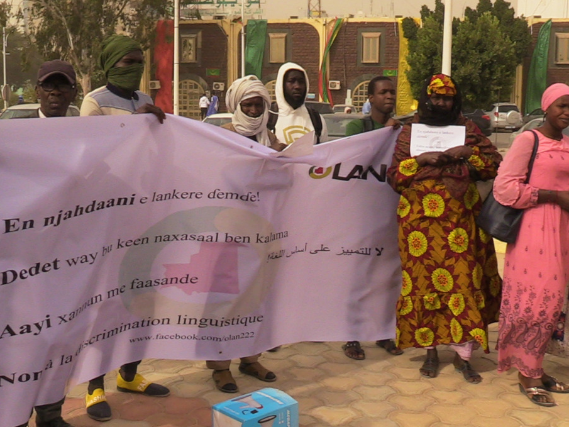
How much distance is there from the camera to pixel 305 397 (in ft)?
15.6

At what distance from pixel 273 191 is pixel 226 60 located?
4023 cm

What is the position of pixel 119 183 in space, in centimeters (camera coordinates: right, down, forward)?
(-83, -15, 400)

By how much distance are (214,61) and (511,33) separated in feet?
51.3

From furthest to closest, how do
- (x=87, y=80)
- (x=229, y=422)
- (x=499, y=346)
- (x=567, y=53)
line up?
(x=567, y=53) > (x=87, y=80) > (x=499, y=346) > (x=229, y=422)

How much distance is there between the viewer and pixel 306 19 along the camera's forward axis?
4347 cm

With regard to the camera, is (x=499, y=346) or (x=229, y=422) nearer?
(x=229, y=422)

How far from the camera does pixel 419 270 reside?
5.03 meters

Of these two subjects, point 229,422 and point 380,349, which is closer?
point 229,422

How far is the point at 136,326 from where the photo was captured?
4222mm

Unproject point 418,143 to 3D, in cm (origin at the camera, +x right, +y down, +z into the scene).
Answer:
(82, -43, 498)

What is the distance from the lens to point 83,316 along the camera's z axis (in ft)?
12.8

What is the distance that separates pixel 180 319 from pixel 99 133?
113cm

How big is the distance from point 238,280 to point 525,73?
137 feet

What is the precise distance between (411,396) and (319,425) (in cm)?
71

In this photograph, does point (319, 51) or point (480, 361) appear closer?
point (480, 361)

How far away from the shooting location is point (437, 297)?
16.5ft

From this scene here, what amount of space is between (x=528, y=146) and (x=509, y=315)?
1010 mm

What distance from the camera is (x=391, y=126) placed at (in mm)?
5265

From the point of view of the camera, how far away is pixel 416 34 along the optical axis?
137 ft

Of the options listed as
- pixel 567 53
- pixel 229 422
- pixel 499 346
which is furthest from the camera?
pixel 567 53

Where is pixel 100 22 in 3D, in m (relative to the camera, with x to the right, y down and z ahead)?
(-7.94, -8.24, 34.42)

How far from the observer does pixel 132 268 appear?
4.14 m
